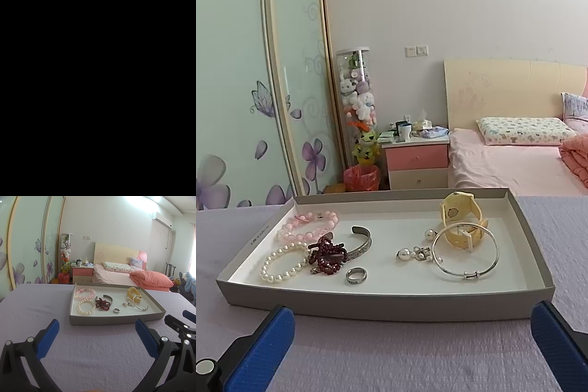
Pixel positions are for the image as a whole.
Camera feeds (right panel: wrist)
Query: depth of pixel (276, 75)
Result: Around 135.5 centimetres
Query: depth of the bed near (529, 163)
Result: Around 137.6 centimetres
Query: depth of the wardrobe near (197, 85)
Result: Around 84.0 centimetres
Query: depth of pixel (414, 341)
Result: Around 20.6 centimetres
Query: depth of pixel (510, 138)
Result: Around 166.9 centimetres
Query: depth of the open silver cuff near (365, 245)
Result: Around 32.8 centimetres
